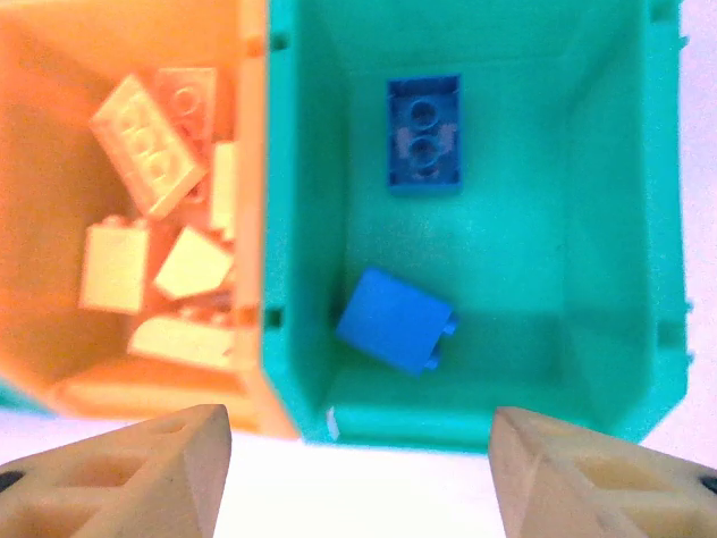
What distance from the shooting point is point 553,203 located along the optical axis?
0.647ft

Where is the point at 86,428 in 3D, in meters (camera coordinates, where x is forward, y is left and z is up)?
(0.244, 0.151, -0.089)

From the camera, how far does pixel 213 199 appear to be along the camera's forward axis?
195 mm

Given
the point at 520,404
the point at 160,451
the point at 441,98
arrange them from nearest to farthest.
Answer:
the point at 160,451, the point at 520,404, the point at 441,98

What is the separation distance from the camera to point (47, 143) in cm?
19.1

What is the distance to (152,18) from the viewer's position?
17.6 centimetres

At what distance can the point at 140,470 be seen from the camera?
2.57 inches

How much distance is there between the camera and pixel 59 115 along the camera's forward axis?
0.20m

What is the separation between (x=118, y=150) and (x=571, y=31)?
0.664ft

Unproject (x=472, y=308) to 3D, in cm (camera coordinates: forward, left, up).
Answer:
(20.3, -5.2, -1.8)

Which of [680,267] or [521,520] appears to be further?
[680,267]

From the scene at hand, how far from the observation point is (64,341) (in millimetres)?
198

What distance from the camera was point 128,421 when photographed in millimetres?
199

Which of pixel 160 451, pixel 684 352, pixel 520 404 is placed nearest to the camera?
pixel 160 451

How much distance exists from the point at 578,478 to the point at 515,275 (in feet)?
0.47

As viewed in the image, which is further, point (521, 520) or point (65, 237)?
point (65, 237)

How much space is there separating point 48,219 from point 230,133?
89 millimetres

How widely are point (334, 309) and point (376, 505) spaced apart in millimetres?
101

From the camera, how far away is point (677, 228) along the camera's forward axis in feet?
0.40

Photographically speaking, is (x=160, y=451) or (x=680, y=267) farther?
(x=680, y=267)

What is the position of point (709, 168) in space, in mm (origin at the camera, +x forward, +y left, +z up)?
(188, -149, 43)

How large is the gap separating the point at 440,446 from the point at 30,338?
0.17 meters

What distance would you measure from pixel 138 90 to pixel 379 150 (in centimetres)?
11.5
